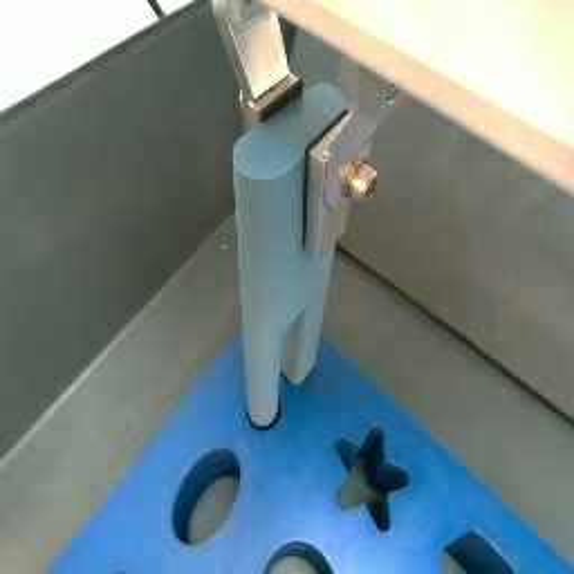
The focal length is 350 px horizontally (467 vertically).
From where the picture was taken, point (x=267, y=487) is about 20.9 centimeters away.
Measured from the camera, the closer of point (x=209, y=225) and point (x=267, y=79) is point (x=267, y=79).
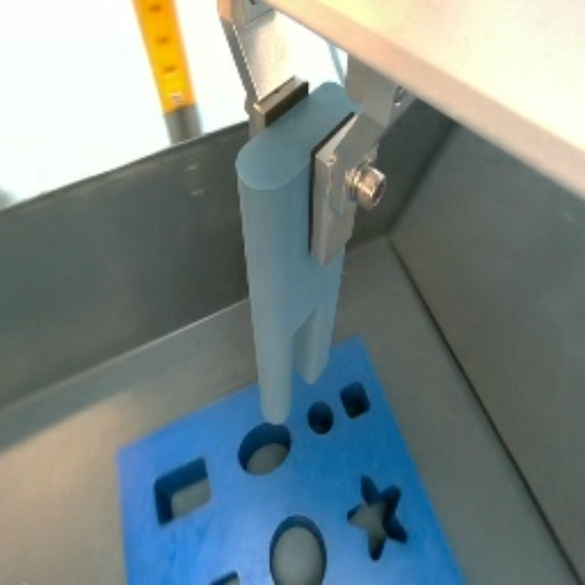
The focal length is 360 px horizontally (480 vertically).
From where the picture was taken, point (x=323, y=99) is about 13.2 centimeters away.
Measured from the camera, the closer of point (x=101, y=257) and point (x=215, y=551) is point (x=215, y=551).
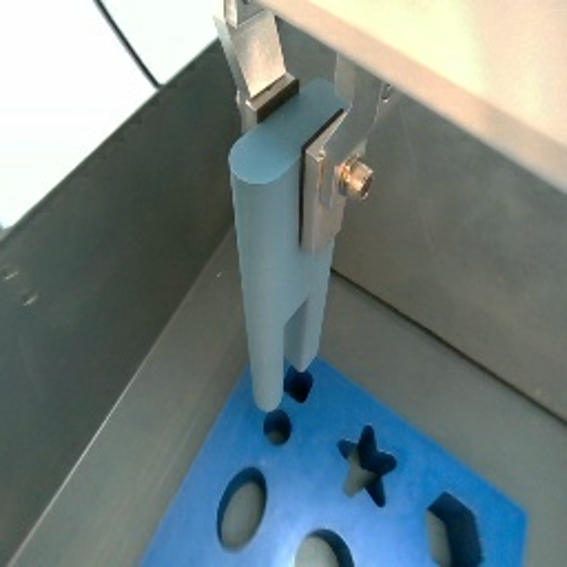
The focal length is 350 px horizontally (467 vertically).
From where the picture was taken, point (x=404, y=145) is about 35.3 centimeters away.
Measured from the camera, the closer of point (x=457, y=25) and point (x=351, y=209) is point (x=457, y=25).
